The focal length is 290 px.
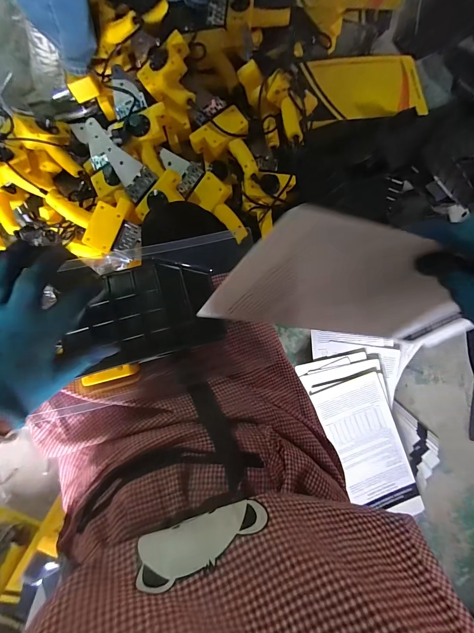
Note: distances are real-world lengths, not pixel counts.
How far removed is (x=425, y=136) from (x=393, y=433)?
742 mm

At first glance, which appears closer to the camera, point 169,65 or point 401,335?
point 401,335

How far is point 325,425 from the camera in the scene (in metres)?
0.720

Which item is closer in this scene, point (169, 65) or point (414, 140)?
point (169, 65)

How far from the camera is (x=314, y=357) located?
743mm

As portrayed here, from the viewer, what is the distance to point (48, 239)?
683mm

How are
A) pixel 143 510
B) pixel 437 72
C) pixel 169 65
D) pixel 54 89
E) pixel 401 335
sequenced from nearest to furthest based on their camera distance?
pixel 143 510
pixel 401 335
pixel 169 65
pixel 54 89
pixel 437 72

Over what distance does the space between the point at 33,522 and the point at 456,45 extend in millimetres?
1738

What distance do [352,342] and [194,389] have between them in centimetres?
51.2

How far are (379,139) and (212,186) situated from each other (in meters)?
0.453

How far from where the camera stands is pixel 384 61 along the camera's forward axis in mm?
783

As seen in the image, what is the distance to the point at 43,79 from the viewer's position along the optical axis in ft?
2.389

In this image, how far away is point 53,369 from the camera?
10.98 inches

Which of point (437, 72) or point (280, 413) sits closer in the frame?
point (280, 413)

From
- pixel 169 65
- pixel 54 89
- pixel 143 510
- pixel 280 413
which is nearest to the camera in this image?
pixel 143 510

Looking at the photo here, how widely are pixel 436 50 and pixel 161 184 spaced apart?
874mm

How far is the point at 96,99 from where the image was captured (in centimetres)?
71.5

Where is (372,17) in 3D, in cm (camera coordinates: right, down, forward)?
(37.9, -83.9, 80.7)

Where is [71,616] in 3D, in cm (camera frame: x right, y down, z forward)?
(-9.7, 17.6, 16.9)

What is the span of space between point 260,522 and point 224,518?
0.027 meters

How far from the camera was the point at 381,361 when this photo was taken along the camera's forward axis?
2.405 ft

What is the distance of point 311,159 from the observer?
0.757 metres

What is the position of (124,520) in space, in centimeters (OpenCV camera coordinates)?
(-10.6, 19.2, 27.1)
